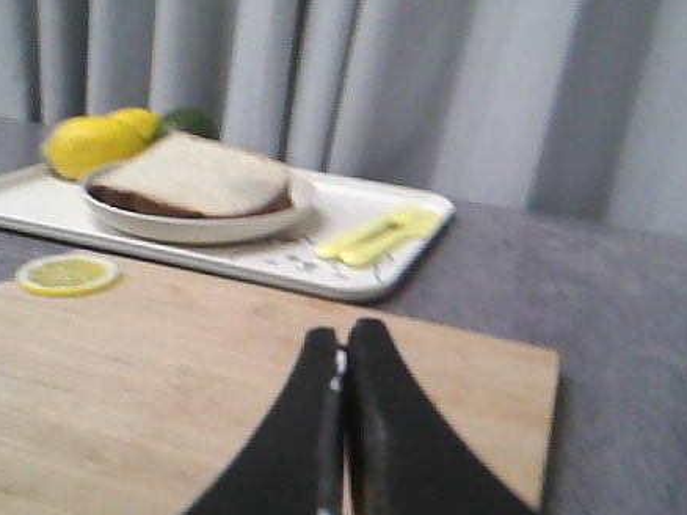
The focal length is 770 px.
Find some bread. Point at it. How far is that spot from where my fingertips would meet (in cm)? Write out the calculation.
Where the fingertips would meet: pixel (358, 382), depth ≈ 11.7 cm
Bread: pixel (184, 176), depth ≈ 61.8 cm
Forward = object depth − fingertip depth = 61.8 − 11.7 = 50.1 cm
Right of the fingertips ≈ -12.7 cm
Down from the fingertips ≈ -2.7 cm
Straight-line distance = √(forward² + right² + down²) = √(50.1² + (-12.7)² + (-2.7)²) = 51.8 cm
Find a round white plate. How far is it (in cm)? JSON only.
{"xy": [146, 226], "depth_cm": 57.2}
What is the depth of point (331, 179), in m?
0.78
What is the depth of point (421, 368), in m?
0.41
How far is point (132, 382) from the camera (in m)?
0.38
